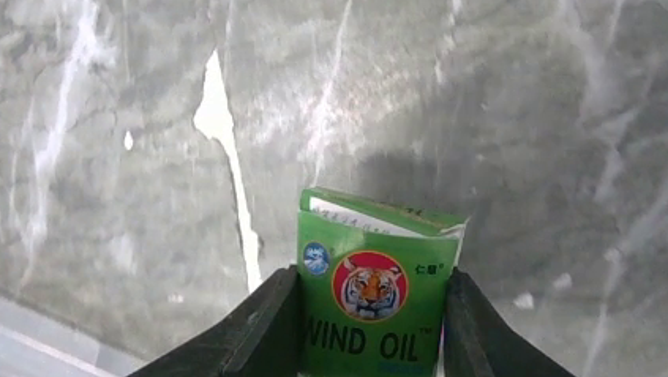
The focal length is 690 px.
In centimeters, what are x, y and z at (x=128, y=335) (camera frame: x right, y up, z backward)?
(-5.8, -4.2, -20.0)

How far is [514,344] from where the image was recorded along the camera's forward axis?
97mm

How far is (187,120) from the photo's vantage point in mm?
181

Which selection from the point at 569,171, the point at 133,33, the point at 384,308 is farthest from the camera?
the point at 133,33

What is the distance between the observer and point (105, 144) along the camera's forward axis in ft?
0.621

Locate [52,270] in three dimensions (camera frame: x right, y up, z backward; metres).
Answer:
(-0.079, -0.023, -0.202)

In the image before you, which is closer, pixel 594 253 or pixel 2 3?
pixel 594 253

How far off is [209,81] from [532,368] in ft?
0.386

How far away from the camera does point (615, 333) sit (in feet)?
0.529

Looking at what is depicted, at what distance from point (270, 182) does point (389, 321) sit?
0.057 meters

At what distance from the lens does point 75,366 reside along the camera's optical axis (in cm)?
20.7

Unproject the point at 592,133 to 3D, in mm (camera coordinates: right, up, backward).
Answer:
(60, 13, -153)

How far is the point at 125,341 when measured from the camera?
0.201m

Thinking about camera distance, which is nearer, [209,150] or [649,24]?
[649,24]

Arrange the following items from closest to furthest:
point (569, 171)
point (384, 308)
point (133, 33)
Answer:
point (384, 308)
point (569, 171)
point (133, 33)

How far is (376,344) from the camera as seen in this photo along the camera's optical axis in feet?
0.451

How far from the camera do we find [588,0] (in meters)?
0.148

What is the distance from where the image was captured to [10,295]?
20.8 cm

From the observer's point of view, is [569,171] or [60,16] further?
[60,16]

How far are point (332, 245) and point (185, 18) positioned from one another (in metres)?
0.076

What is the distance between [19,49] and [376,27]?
9.7 cm

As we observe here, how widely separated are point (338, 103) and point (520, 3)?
49 mm

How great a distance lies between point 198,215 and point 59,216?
42 mm
